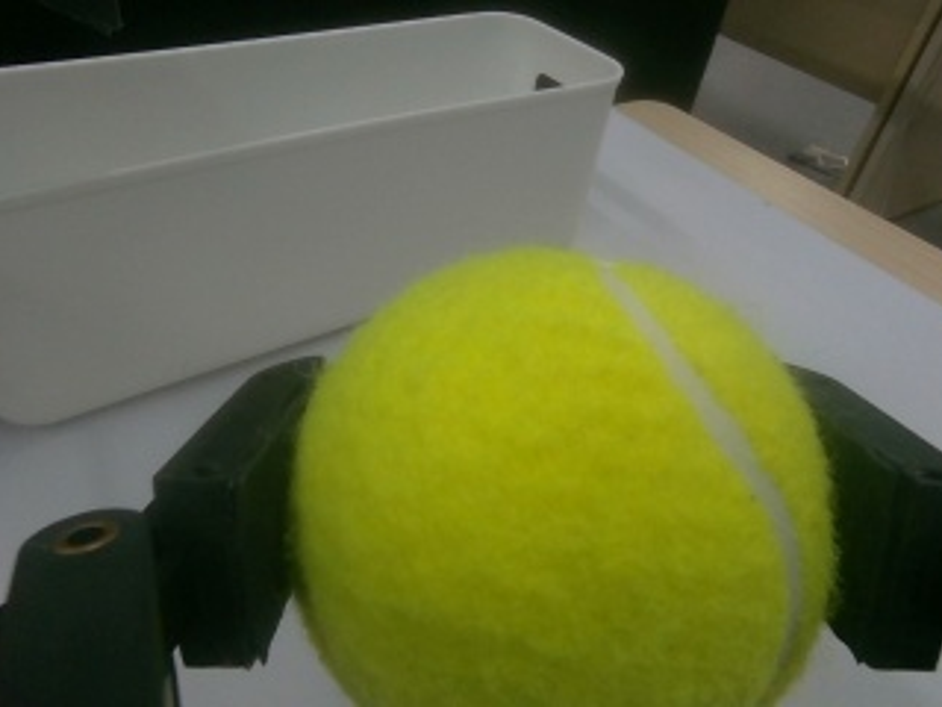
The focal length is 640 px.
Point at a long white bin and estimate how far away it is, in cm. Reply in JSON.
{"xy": [142, 213], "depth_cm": 19.7}
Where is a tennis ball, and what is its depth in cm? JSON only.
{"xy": [563, 549], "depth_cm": 4.7}
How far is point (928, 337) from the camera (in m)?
0.313
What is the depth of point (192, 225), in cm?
20.8
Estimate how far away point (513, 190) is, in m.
0.279
